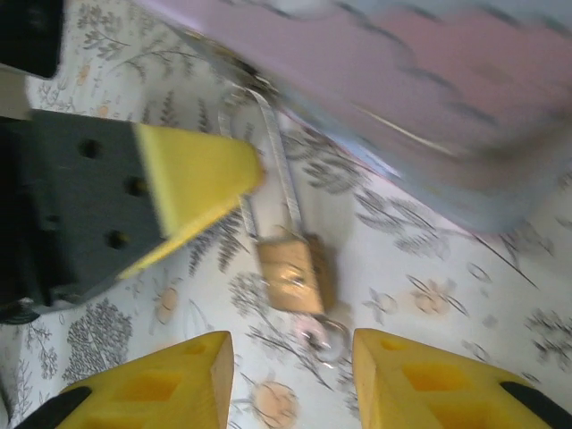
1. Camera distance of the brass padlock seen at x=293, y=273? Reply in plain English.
That's 120 millimetres.
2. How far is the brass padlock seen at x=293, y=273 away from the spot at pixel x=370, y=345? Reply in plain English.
Looks like 46 millimetres.
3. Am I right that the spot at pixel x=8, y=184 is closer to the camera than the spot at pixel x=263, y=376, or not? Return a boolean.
True
